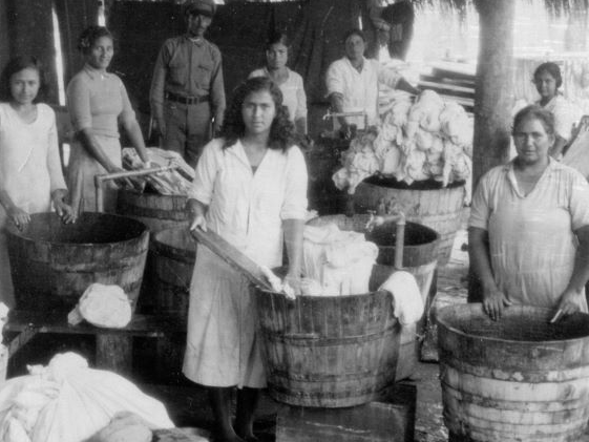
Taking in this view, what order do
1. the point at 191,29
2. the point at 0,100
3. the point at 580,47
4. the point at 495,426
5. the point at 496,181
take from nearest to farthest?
the point at 495,426
the point at 496,181
the point at 0,100
the point at 191,29
the point at 580,47

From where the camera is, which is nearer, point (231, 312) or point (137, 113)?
point (231, 312)

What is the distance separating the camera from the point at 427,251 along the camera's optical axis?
253 inches

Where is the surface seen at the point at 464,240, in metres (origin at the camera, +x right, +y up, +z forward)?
(1.92, -0.22, 11.49)

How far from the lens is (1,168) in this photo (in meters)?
6.34

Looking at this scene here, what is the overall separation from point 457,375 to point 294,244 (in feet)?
3.90

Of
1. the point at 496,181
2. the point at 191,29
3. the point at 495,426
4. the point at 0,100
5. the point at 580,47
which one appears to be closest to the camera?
the point at 495,426

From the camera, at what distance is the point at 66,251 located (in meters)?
5.90

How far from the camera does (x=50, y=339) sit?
6.46 metres

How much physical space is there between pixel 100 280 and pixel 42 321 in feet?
1.28

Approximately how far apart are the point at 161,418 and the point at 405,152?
3.38 metres

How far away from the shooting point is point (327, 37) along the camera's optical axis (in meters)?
12.2

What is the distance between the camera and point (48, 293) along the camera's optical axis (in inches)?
237

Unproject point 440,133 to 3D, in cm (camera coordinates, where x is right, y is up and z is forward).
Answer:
(107, 64, 747)

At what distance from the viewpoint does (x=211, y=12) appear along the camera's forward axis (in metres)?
9.03

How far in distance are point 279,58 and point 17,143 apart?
298 cm

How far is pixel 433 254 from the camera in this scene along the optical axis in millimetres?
6489

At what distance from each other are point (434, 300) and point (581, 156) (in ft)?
12.0

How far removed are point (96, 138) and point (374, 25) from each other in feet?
15.9

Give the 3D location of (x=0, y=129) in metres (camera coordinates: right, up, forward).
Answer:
(-1.74, 0.54, 6.24)

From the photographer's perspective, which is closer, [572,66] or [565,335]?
[565,335]

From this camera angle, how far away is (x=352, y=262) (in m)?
5.16
